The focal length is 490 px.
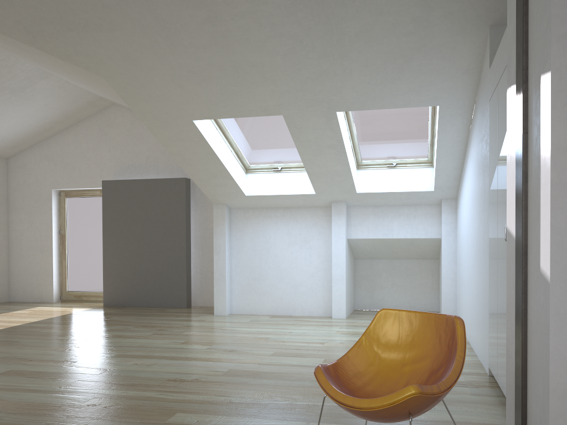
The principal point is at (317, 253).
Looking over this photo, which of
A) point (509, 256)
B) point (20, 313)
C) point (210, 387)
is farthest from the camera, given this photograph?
point (20, 313)

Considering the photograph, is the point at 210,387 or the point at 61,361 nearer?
the point at 210,387

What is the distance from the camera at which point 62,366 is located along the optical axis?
4400 millimetres

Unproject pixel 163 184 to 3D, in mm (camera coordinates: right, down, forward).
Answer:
(-2659, -1188, 8491)

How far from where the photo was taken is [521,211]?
1898mm

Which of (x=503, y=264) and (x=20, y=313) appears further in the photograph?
(x=20, y=313)

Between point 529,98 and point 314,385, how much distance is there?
2.64m

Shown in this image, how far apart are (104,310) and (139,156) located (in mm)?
2819

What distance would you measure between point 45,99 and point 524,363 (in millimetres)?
8601

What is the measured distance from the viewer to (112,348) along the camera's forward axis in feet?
17.0

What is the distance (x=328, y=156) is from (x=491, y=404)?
3650mm

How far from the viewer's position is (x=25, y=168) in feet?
30.9

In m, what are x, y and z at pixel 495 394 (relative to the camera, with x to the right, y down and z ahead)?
(1.29, 1.02, 3.54)

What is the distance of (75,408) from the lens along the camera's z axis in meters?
3.26

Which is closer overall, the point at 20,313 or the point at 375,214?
the point at 375,214

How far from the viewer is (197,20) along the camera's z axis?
163 inches

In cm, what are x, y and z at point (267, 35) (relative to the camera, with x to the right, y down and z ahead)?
(-43, -188, 425)

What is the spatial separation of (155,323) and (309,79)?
400cm

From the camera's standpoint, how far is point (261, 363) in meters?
4.47

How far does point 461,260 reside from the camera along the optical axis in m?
6.22

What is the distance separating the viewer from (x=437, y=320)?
261 cm

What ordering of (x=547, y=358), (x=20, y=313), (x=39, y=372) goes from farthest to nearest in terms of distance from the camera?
(x=20, y=313), (x=39, y=372), (x=547, y=358)

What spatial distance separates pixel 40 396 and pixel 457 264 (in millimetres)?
5191
